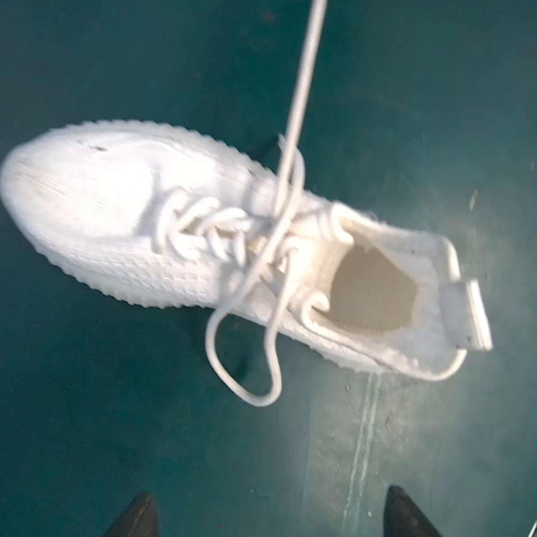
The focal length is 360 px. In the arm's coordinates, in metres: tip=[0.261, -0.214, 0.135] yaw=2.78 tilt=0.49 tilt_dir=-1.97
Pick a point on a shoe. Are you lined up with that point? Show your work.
Shoe: at (115, 208)
Going straight down, the gripper lands at: (257, 387)
Error right in the picture ~ -0.072 m
Error up in the picture ~ 0.092 m
Picture right, in the arm's axes = (cos(yaw), sin(yaw)) = (cos(2.78), sin(2.78)) = (-0.935, 0.354)
Picture up, in the arm's axes = (-sin(yaw), cos(yaw)) = (-0.354, -0.935)
Move = error right * picture right + error up * picture up = -0.072 * (-0.935, 0.354) + 0.092 * (-0.354, -0.935) = (0.035, -0.112) m
Goal = tip + move = (0.261, -0.214) + (0.035, -0.112) = (0.296, -0.326) m
Length of the move = sqrt(0.035**2 + (-0.112)**2) = 0.117 m
Lined up (within 0.02 m)? 0.117 >= 0.02, so no
